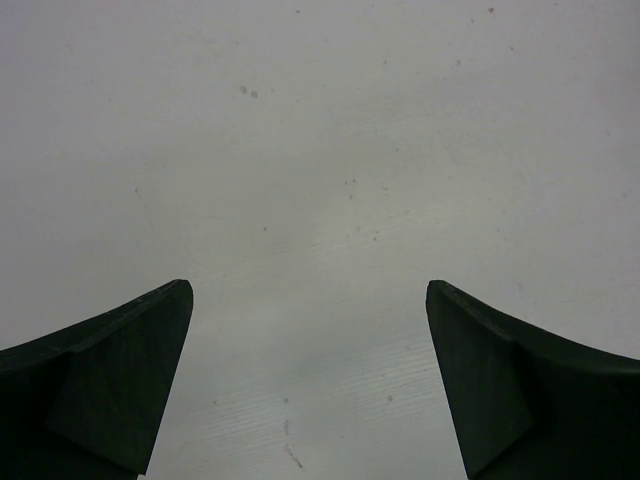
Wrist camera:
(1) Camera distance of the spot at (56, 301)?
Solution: I'd estimate 340 mm.
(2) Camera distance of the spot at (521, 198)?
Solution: I'd estimate 373 mm.
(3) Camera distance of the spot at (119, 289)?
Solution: I'd estimate 344 mm.
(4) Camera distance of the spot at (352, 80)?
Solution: I'd estimate 379 mm.
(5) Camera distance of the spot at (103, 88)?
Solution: I'd estimate 365 mm.
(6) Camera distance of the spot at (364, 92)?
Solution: I'd estimate 378 mm.
